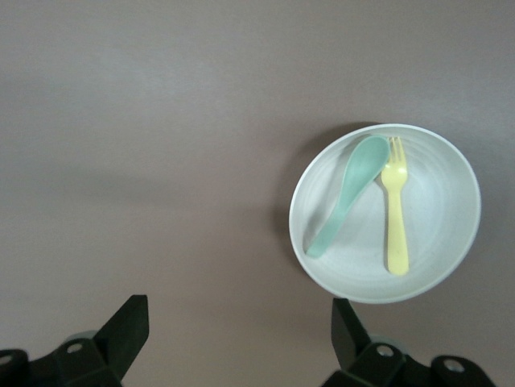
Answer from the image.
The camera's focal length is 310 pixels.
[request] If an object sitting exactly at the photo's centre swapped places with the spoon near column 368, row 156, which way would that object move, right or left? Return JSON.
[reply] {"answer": "right"}
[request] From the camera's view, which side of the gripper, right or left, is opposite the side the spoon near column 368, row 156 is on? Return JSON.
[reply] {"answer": "left"}
